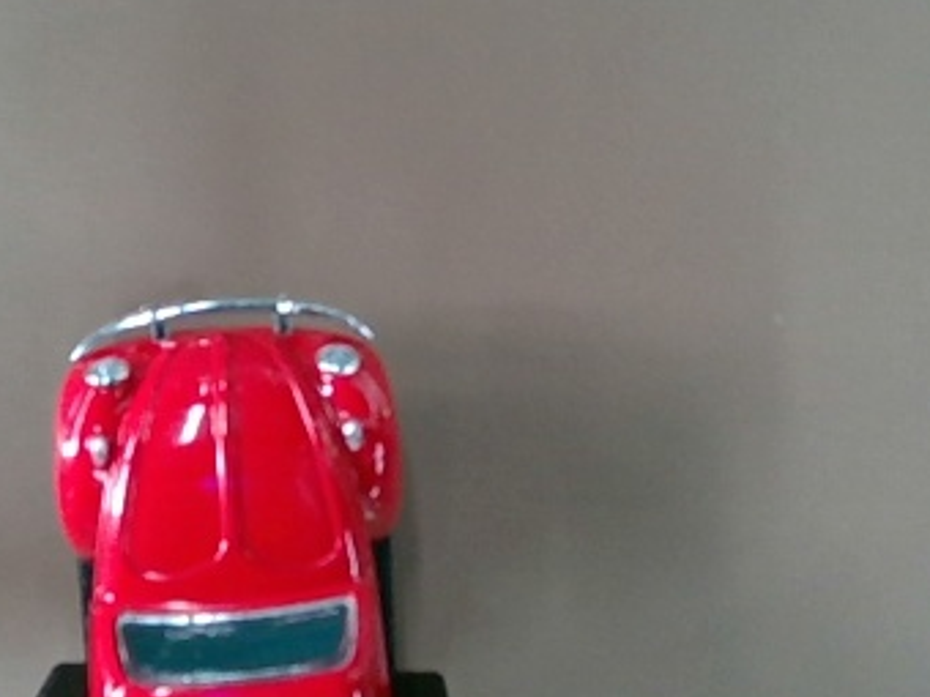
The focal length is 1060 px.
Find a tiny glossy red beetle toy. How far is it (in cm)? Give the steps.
Position in the image: (233, 665)
Edges: (88, 645), (387, 645)
Size in pixels = 387 - 88 = 299 px
True size ≈ 3.8 cm
Distance = focal length · true size / size in pixels = 1060 · 3.8 / 299 = 13.5 cm
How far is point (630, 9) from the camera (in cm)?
18.8
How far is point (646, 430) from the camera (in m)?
0.19
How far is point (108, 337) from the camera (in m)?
0.18
